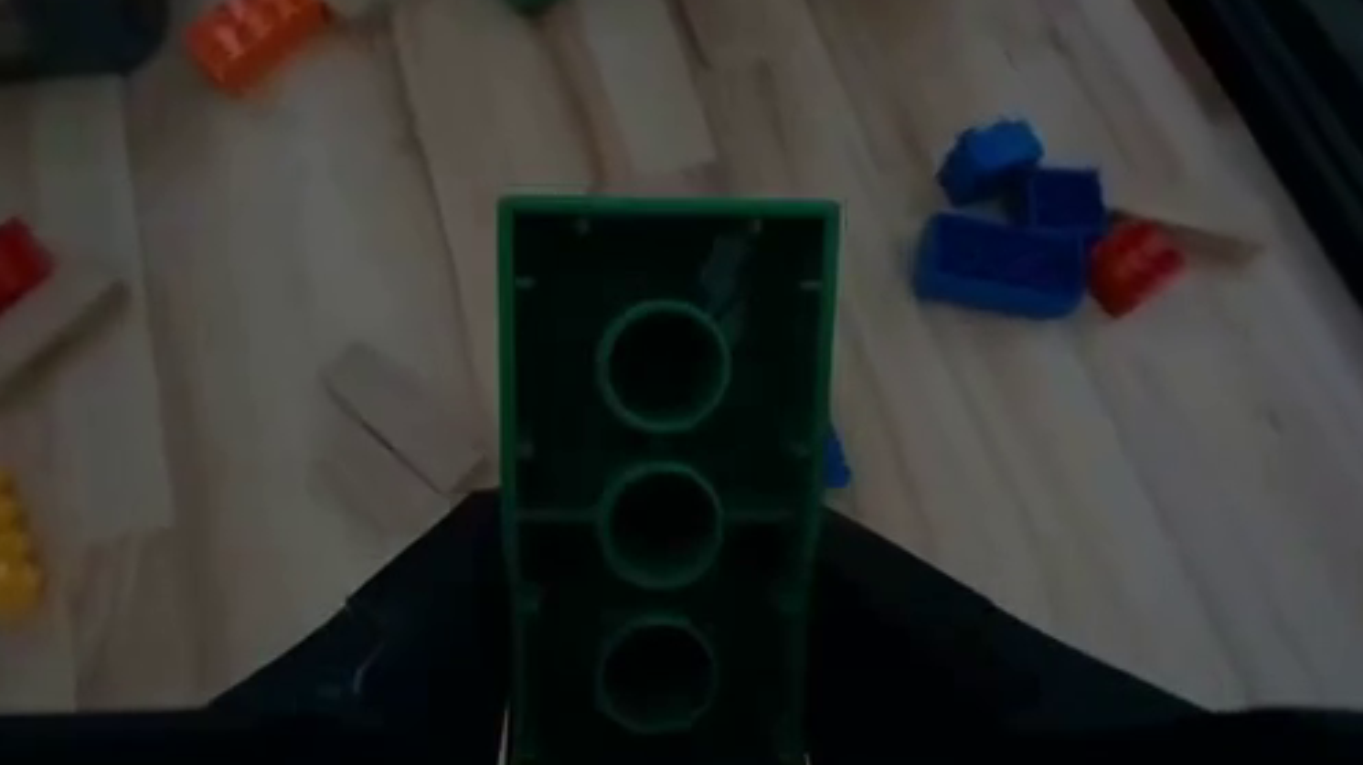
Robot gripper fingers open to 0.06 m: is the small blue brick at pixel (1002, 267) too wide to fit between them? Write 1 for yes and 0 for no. 0
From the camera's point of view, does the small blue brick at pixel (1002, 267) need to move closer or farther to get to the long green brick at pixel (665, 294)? Closer
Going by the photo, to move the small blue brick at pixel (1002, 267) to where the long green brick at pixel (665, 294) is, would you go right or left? Left
